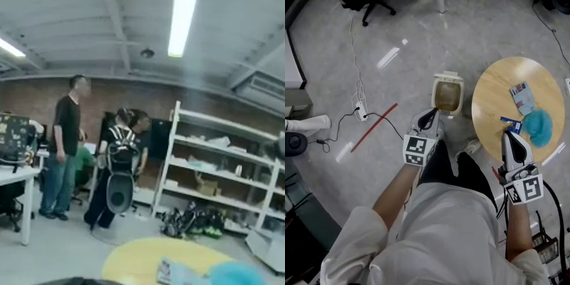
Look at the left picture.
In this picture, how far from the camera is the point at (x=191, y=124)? 3.68m.
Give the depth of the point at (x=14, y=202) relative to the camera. 1.33m.
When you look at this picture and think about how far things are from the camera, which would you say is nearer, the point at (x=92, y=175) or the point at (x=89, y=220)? The point at (x=89, y=220).
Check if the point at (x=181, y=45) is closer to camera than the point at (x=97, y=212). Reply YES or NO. NO.
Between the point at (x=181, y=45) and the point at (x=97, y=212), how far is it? 2.38m.
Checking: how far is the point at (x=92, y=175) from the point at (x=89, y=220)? 1.16m.
